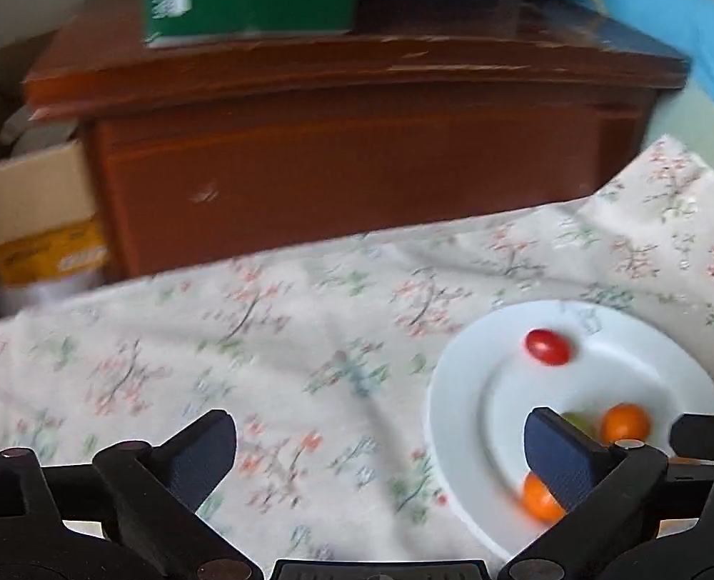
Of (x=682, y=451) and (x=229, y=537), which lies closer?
(x=682, y=451)

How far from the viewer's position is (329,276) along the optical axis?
1.193ft

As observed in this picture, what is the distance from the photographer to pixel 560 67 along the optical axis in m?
0.326

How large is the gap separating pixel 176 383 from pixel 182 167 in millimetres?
129

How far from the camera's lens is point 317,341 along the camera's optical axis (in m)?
0.330

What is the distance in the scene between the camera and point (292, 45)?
0.863 feet

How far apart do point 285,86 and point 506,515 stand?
9.97 inches

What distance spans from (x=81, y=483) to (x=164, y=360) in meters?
0.240

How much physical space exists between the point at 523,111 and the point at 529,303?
0.141 meters

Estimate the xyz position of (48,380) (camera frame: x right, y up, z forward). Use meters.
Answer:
(-0.193, -0.056, 0.290)

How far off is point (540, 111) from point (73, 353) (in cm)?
36.8

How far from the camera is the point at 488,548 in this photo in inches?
9.22

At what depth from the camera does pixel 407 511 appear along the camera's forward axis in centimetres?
25.0

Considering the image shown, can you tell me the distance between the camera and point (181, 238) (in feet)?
1.113

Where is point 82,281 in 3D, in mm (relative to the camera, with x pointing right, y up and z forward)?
(-264, 8, 465)

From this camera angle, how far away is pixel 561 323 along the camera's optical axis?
340 mm

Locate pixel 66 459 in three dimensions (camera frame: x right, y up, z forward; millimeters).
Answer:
(-162, -93, 254)

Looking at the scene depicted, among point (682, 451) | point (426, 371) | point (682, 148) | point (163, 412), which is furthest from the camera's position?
point (682, 148)

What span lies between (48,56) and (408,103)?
0.228 metres

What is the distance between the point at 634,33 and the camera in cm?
39.5

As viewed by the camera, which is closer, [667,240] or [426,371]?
[426,371]

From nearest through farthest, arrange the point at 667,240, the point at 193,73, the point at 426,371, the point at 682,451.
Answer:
the point at 682,451, the point at 193,73, the point at 426,371, the point at 667,240

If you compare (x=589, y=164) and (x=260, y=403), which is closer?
(x=260, y=403)
